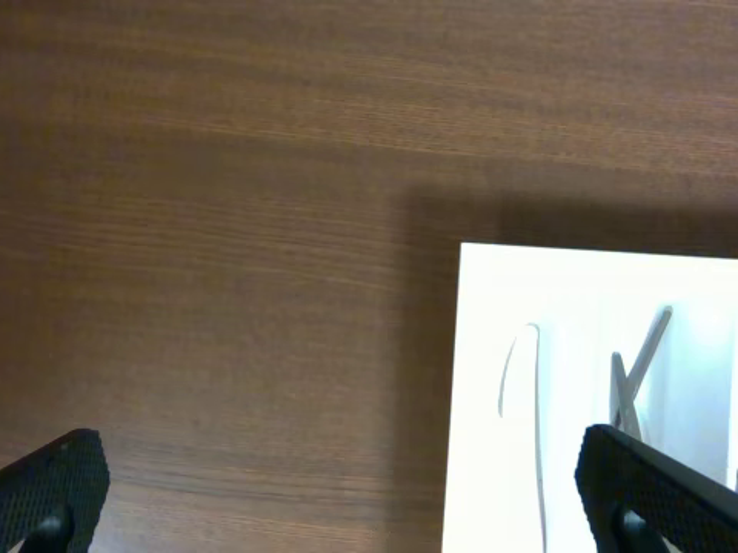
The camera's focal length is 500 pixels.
* **depth order pixel (654,524) vs pixel (34,37) - farther:** pixel (34,37)
* **pixel (491,478) depth from viewpoint:** 363 millimetres
* **pixel (335,332) camera depth:** 365 millimetres
* **pixel (423,334) camera distance:** 366 millimetres
* **pixel (331,363) depth:** 365 millimetres
* **distance pixel (423,334) to pixel (654,524):** 290 millimetres
* **pixel (309,315) observed depth:** 365 millimetres
* **distance pixel (309,315) to pixel (34,37):** 299 millimetres
